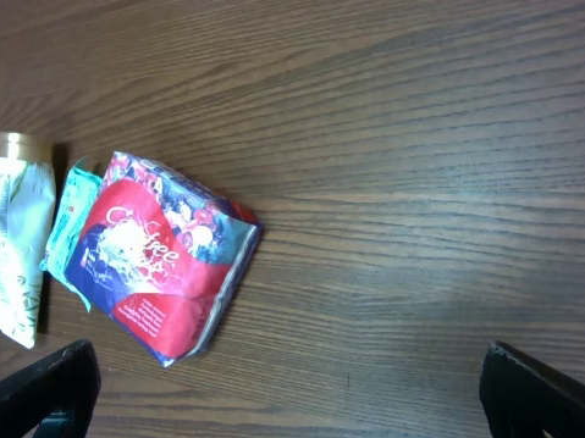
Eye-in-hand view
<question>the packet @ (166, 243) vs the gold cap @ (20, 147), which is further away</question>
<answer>The gold cap</answer>
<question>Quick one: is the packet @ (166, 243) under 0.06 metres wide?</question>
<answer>No</answer>
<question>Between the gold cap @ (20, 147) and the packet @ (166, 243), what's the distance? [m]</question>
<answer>Approx. 0.221 metres</answer>
